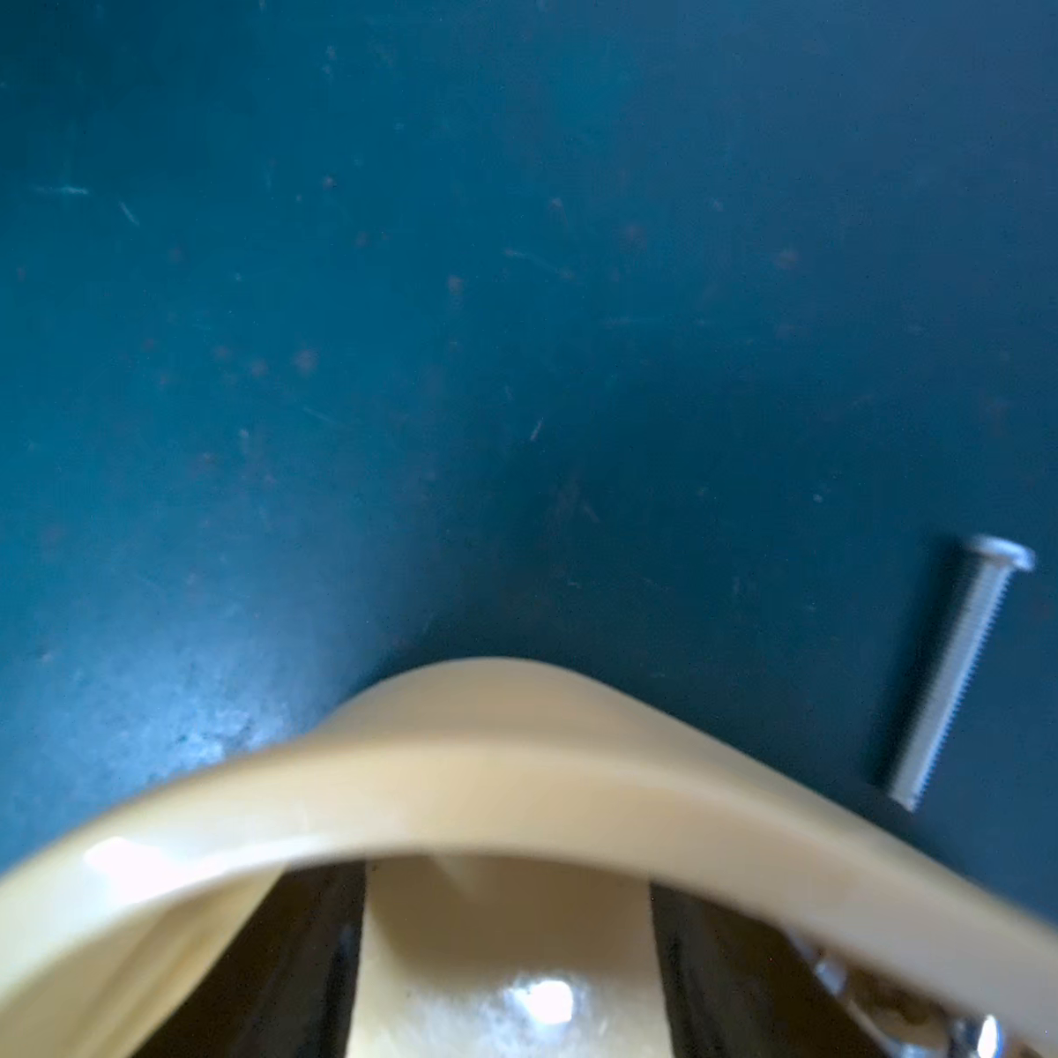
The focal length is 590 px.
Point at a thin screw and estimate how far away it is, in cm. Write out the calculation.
Position in the image: (1003, 556)
Endpoints: (888, 784), (1007, 541)
Span in pixels = sqrt((1007 - 888)^2 + (784 - 541)^2) = 271 px
Actual span ≈ 4.3 cm
Depth = focal length * actual span / span in pixels = 590 * 4.3 / 271 = 9.4 cm
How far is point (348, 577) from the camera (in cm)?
10.2
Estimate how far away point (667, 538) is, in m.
0.101
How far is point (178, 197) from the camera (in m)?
0.102
